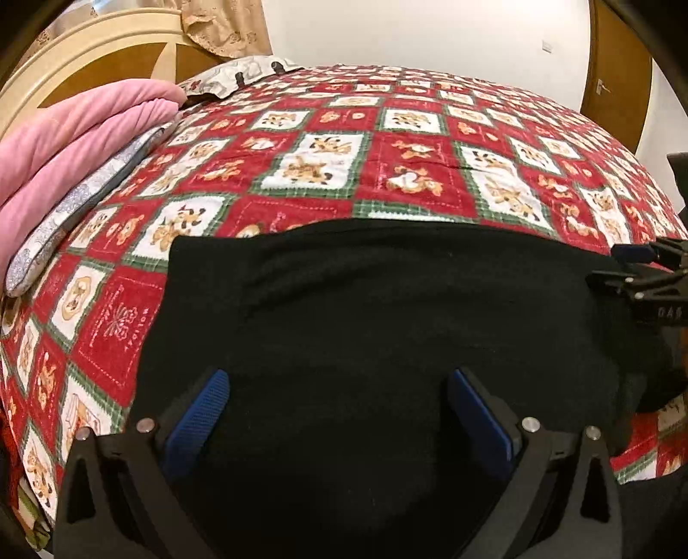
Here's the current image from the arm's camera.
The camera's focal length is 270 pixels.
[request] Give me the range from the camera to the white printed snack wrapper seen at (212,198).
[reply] no white printed snack wrapper in this image
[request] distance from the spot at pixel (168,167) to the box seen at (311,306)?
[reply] box not found
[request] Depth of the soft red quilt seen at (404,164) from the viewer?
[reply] 222 millimetres
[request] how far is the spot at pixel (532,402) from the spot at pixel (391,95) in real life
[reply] 539 millimetres
